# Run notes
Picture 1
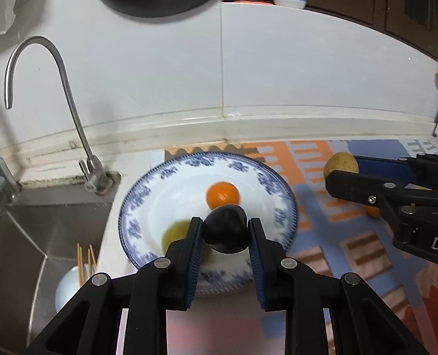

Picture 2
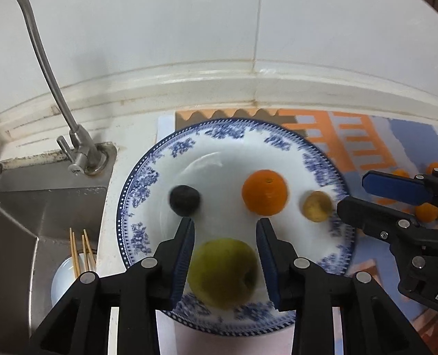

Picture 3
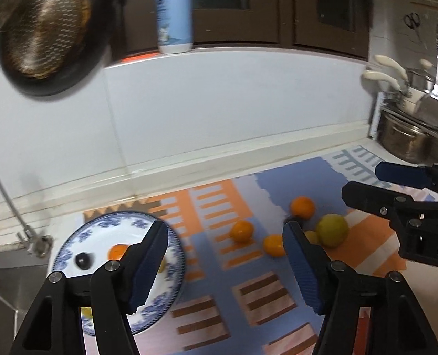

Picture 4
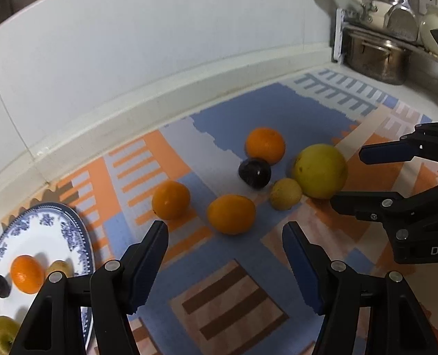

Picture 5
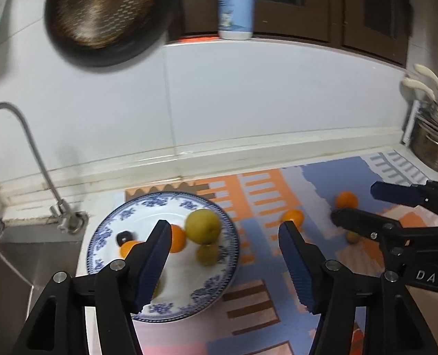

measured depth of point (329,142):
44.2cm
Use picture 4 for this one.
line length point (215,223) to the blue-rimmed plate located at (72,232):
14.4cm
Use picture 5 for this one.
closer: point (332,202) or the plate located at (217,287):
the plate located at (217,287)
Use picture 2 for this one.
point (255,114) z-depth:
25.9cm
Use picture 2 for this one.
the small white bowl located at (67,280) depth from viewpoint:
15.3cm
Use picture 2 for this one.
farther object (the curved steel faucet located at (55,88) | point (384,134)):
point (384,134)
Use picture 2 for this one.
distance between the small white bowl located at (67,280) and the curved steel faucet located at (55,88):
18.9cm
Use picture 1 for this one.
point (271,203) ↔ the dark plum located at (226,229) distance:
16.1cm
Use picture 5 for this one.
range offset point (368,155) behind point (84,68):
19.2cm
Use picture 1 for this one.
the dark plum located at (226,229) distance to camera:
10.8cm
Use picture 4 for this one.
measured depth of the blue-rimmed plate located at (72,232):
16.7cm
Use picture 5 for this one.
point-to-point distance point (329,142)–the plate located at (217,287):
40.2cm
